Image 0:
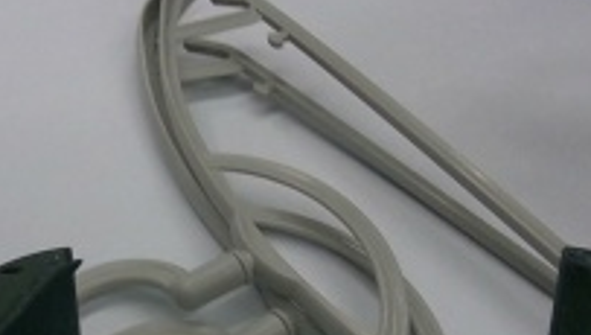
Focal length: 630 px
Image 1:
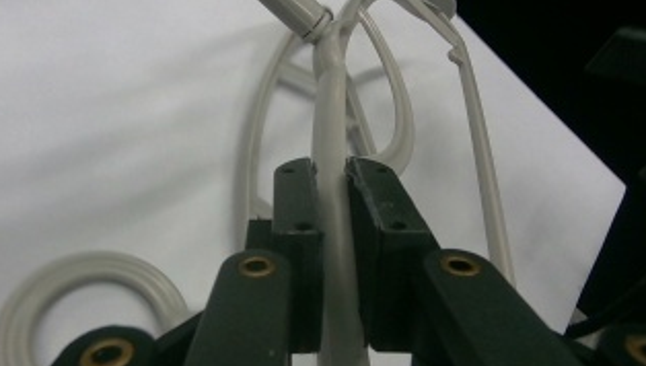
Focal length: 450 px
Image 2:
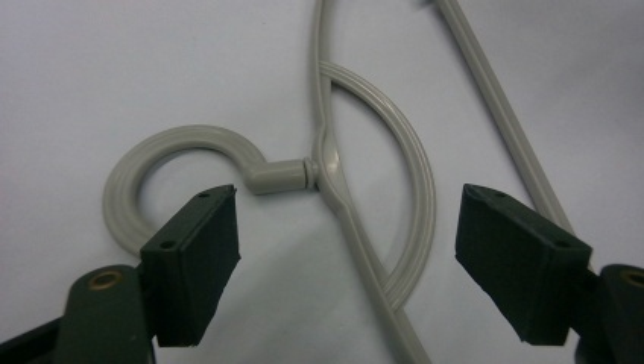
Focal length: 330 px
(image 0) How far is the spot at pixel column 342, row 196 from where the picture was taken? Approximately 27.9 cm
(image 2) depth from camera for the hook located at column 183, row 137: Approximately 15.2 cm
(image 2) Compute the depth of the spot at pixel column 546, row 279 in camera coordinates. Approximately 6.7 cm
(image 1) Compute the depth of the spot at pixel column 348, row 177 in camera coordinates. Approximately 10.4 cm
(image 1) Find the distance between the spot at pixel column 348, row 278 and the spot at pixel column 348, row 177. Approximately 2.6 cm
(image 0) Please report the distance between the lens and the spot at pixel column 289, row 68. Approximately 39.7 cm
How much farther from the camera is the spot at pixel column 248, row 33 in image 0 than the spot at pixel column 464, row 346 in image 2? 29.8 cm
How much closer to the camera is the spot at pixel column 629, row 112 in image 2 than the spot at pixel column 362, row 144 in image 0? 13.2 cm
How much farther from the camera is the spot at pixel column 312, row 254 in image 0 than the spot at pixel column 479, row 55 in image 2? 7.0 cm
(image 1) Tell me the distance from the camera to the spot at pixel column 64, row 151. Approximately 19.6 cm
